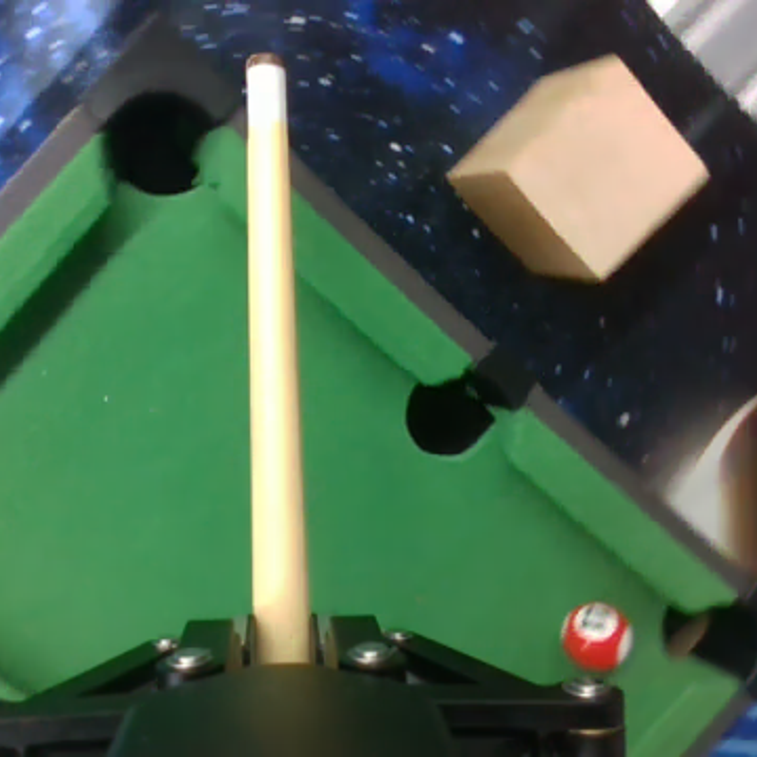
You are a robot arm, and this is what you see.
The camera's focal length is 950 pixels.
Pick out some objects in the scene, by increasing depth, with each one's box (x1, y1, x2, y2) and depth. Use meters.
1. wooden block: [448, 57, 709, 282], 0.345 m
2. red billiard ball: [561, 601, 633, 673], 0.362 m

